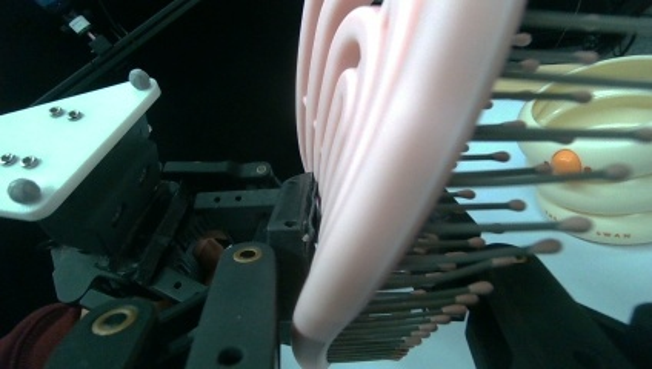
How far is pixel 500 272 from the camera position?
0.223 feet

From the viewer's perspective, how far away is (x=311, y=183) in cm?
10.6

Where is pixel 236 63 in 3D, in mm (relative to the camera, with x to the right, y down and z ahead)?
(-282, -379, 1052)

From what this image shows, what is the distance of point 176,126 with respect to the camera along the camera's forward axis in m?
1.024

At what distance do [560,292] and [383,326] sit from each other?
37mm

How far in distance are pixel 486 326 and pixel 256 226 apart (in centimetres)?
12.1

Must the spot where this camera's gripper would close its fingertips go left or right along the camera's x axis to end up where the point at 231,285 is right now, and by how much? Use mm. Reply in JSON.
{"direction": "left", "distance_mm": 27}

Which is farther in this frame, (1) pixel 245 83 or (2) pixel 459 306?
(1) pixel 245 83

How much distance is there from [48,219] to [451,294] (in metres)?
0.136

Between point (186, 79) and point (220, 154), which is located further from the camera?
point (220, 154)

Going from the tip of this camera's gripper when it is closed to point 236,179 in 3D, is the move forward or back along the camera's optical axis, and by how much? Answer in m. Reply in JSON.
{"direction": "forward", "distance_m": 0.056}

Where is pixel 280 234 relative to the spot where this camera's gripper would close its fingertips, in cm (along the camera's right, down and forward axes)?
(-1.9, 0.5, -3.4)

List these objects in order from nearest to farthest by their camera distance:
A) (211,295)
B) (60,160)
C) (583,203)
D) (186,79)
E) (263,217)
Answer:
(211,295), (60,160), (263,217), (583,203), (186,79)

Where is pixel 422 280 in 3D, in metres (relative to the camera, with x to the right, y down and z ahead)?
(0.020, 0.020, 0.068)

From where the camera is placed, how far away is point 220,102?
41.87 inches

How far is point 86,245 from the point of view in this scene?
0.441 ft

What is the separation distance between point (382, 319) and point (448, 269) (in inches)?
0.75

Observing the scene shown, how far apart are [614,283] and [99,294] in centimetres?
29.7

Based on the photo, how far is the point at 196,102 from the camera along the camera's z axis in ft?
3.372

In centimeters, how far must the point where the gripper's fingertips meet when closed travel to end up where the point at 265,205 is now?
5.8

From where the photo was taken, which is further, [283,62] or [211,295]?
[283,62]

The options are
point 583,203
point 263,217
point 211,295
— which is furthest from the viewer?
point 583,203

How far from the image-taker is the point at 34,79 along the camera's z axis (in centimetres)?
85.5

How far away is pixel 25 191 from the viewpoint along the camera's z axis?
107 mm

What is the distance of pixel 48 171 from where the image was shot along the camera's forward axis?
0.115 m

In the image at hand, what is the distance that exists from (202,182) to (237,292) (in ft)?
0.394

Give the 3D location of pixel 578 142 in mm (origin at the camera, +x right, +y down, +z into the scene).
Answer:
(150, -25, 196)
